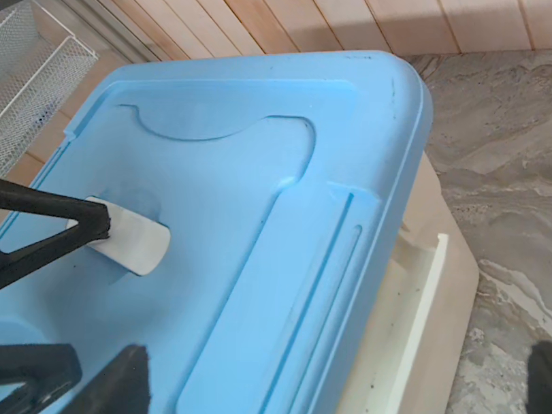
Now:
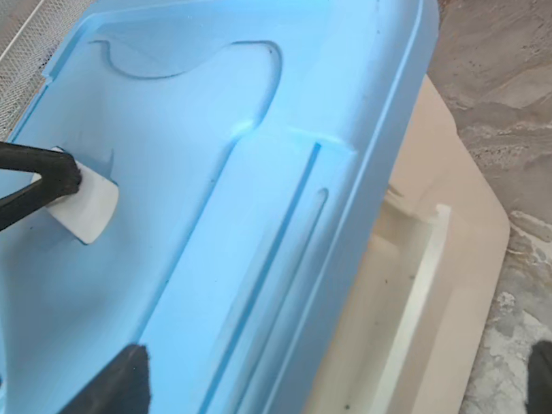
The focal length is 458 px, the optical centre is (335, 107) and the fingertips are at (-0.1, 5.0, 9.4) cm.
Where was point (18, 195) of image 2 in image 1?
[56, 239]
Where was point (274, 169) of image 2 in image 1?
[316, 211]
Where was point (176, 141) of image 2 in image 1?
[222, 192]
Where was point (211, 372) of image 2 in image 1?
[279, 355]
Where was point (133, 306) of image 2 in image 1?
[195, 318]
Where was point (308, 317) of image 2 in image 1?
[351, 313]
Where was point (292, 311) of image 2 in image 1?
[339, 310]
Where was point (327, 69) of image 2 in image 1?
[354, 141]
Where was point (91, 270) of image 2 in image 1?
[143, 296]
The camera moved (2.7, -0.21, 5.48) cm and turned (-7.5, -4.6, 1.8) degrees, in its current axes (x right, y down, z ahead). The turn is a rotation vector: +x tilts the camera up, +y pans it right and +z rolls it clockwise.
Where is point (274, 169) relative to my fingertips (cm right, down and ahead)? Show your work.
Match in image 1: (316, 211)
Lens distortion: small
Corrected for the turn = (316, 211) rotated by (7.5, 4.6, -1.8) degrees = (355, 149)
Disparity in x = 355 − 274 = 81 px
Pixels from centre = 355 − 335 = 20 px
Depth = (focal length × move right − pixels from centre × move ahead) / disparity = (458 × 2.7 − 20 × 5.48) / 81 = (1236.6 − 109.6) / 81 = 1127 / 81 = 13.9 cm
Right of the camera = (x − centre x) × depth / focal length = (274 − 335) × 13.9 / 458 = -1.9 cm
Down from the camera = (y − centre y) × depth / focal length = (169 − 107) × 13.9 / 458 = 1.9 cm
Offset = (right, down, depth) − fingertips = (-1.9, 1.9, 13.9) − (-0.1, 5.0, 9.4) = (-1.8, -3.1, 4.5) cm
If I closed now, would that point be between the fingertips? no
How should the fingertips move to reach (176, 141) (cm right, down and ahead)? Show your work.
Match in image 1: (222, 192)
Lens distortion: small
Corrected for the turn = (222, 192) rotated by (7.5, 4.6, -1.8) degrees = (264, 133)
Disparity in x = 264 − 176 = 88 px
Pixels from centre = 264 − 335 = -71 px
Depth = (focal length × move right − pixels from centre × move ahead) / disparity = (458 × 2.7 − (-71) × 5.48) / 88 = (1236.6 − (-389.08)) / 88 = 1625.68 / 88 = 18.5 cm
Right of the camera = (x − centre x) × depth / focal length = (176 − 335) × 18.5 / 458 = -6.4 cm
Down from the camera = (y − centre y) × depth / focal length = (141 − 107) × 18.5 / 458 = 1.4 cm
Offset = (right, down, depth) − fingertips = (-6.4, 1.4, 18.5) − (-0.1, 5.0, 9.4) = (-6.3, -3.6, 9.1) cm
If I closed now, would that point be between the fingertips? no
